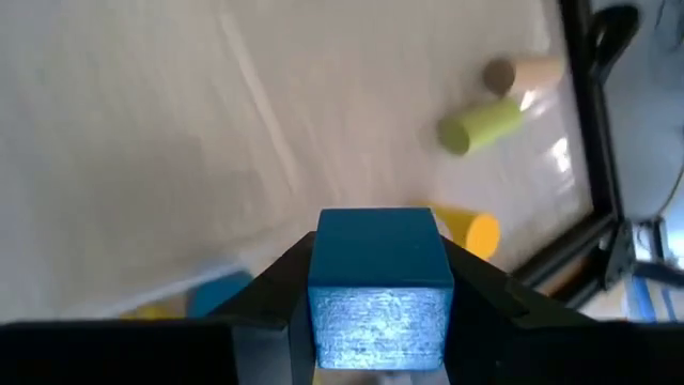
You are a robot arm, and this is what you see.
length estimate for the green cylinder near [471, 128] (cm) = 6.4
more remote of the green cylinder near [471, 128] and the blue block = green cylinder
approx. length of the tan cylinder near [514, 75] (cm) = 6.8
